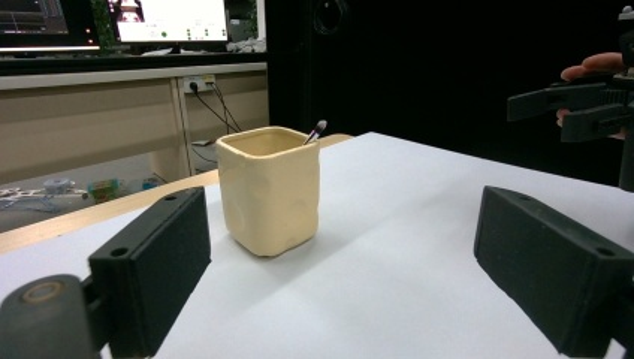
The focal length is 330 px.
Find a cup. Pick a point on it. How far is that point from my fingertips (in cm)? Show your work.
Where the fingertips would meet: at (344, 201), depth ≈ 11.4 cm
Cup: at (269, 189), depth ≈ 28.6 cm
Forward = object depth - fingertip depth = 28.6 - 11.4 = 17.2 cm
Right of the fingertips ≈ -5.1 cm
Down from the fingertips ≈ 0.1 cm
Straight-line distance = sqrt(forward^2 + right^2 + down^2) = sqrt(17.2^2 + (-5.1)^2 + 0.1^2) = 17.9 cm
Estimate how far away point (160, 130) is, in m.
1.606
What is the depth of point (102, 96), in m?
1.386
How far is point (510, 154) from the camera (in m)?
1.097
